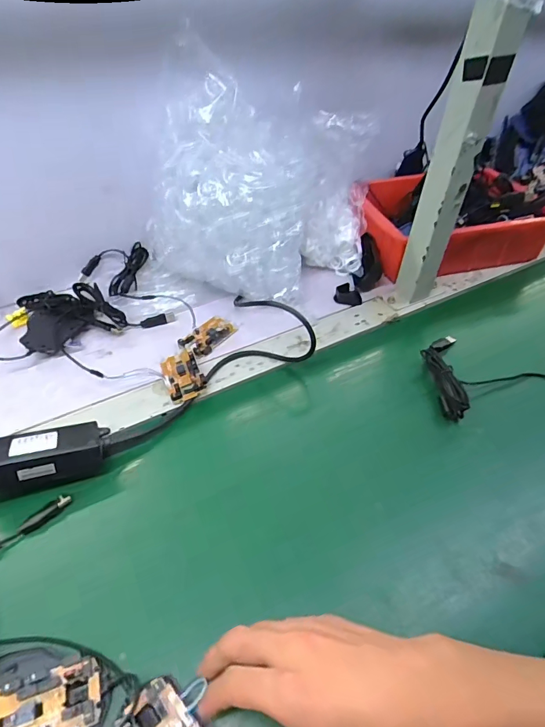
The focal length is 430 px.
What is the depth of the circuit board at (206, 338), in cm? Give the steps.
Endpoints: (181, 349), (225, 319)
Actual size ≈ 7.1 cm
Size in pixels = √((225 − 181)² + (349 − 319)²) = 53 px
Depth = focal length × actual size / size in pixels = 430 × 7.1 / 53 = 57.6 cm
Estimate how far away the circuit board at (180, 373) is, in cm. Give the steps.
Endpoints: (171, 356), (191, 399)
Actual size ≈ 5.8 cm
Size in pixels = √((191 − 171)² + (399 − 356)²) = 47 px
Depth = focal length × actual size / size in pixels = 430 × 5.8 / 47 = 53.1 cm
